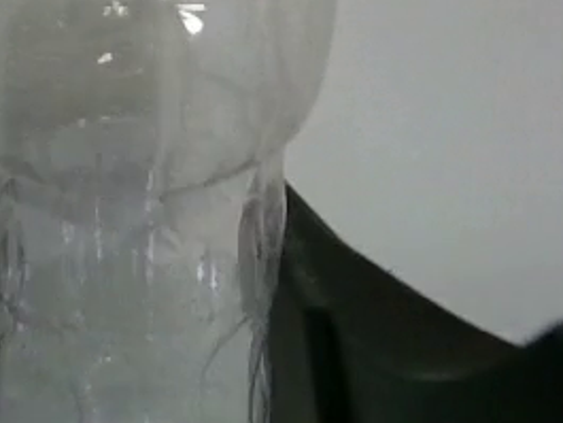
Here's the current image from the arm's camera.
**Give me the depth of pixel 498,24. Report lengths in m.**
0.196 m

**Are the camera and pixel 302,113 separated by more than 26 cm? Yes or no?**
no

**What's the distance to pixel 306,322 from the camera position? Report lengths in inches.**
3.5 in

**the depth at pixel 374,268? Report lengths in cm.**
10.3 cm

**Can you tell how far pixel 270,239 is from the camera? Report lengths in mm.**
118 mm

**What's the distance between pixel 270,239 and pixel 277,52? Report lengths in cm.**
6.0 cm

